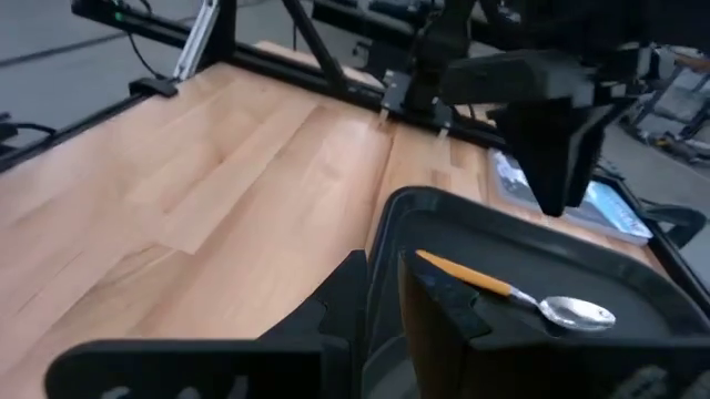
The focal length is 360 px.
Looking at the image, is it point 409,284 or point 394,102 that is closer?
point 409,284

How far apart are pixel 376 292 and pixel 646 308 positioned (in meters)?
0.318

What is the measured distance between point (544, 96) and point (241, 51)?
630 millimetres

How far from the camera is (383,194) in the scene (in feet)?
1.459

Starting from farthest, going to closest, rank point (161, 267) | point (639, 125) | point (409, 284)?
point (639, 125)
point (161, 267)
point (409, 284)

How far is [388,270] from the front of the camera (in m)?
0.348

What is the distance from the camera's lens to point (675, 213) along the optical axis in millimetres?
526

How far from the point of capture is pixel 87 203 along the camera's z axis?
32.3 cm

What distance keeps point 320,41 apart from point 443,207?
369mm

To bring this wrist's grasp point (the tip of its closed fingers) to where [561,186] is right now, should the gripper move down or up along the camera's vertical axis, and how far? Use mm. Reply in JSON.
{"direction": "up", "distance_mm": 28}

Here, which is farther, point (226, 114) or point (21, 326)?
point (226, 114)

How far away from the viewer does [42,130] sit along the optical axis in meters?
0.374

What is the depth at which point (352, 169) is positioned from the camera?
18.61 inches

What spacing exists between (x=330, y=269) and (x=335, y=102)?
0.377 metres

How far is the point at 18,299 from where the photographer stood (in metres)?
0.242

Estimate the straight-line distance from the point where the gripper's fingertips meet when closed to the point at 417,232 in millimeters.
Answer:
302

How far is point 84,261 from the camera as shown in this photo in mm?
277

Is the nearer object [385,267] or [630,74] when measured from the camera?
[630,74]

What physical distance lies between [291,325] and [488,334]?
3.4 centimetres

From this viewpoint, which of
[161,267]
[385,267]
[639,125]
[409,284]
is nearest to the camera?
[409,284]

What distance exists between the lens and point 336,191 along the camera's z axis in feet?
1.404

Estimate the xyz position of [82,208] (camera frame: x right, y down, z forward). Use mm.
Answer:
(-240, 6, 316)

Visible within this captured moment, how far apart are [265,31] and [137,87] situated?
285.2cm

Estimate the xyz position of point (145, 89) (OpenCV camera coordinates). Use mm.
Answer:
(-291, -159, 500)

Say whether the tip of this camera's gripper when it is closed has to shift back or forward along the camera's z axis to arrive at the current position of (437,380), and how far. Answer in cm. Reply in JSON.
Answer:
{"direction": "back", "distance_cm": 3.9}

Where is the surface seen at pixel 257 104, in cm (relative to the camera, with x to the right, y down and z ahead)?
(-14.5, -15.0, 55.0)

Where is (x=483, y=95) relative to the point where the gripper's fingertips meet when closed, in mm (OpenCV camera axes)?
(53, -70, 64)
